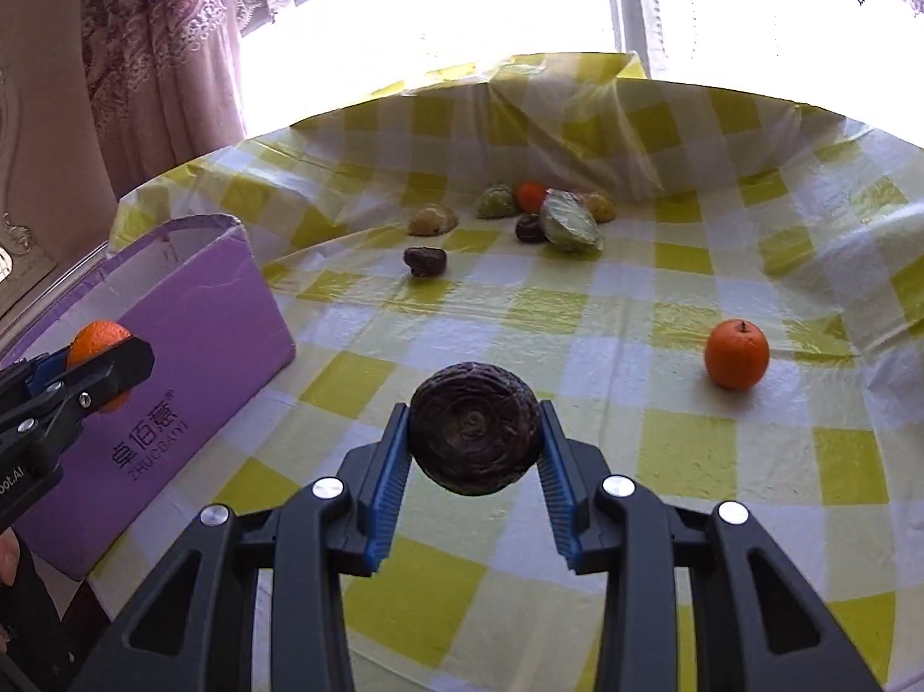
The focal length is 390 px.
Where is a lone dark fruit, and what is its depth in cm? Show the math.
Pixel: (424, 259)
Edges: (403, 262), (447, 262)
Span in pixels = 447 - 403 = 44 px
True span ≈ 4.1 cm
Depth = focal length × true span / span in pixels = 390 × 4.1 / 44 = 36.3 cm
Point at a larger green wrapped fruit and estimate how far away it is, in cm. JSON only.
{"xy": [572, 228], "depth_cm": 34.8}
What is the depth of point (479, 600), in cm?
13.9
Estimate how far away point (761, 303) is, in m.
0.266
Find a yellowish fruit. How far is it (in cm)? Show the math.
Pixel: (434, 218)
Edges: (411, 221), (457, 221)
Span in pixels = 457 - 411 = 46 px
True span ≈ 5.6 cm
Depth = focal length × true span / span in pixels = 390 × 5.6 / 46 = 47.5 cm
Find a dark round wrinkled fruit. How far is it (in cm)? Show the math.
Pixel: (475, 432)
Edges: (474, 362), (474, 496)
Span in pixels = 496 - 362 = 134 px
True span ≈ 3.8 cm
Depth = focal length × true span / span in pixels = 390 × 3.8 / 134 = 11.1 cm
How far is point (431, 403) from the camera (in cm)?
10.9
